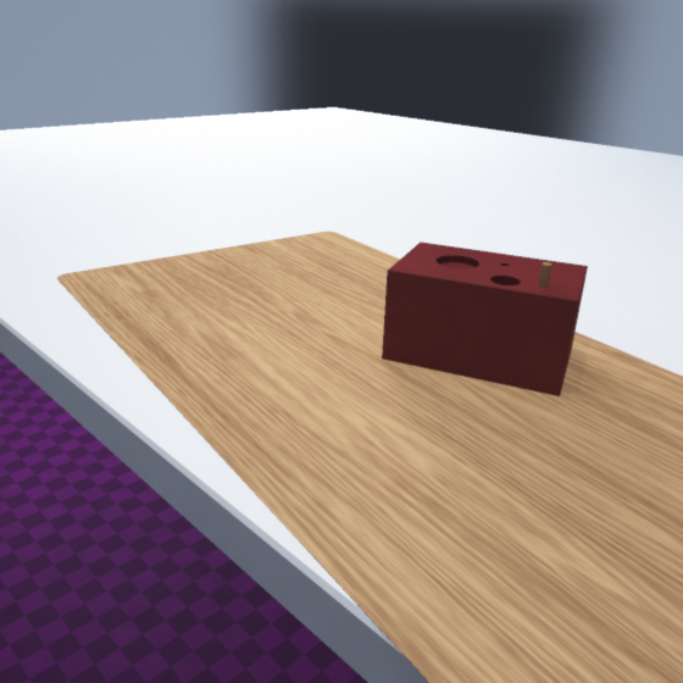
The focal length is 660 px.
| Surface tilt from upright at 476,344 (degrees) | 0° |
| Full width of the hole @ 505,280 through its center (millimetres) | 16 millimetres |
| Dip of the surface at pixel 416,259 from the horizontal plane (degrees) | 0° |
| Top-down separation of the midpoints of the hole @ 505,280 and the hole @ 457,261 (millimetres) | 37 millimetres |
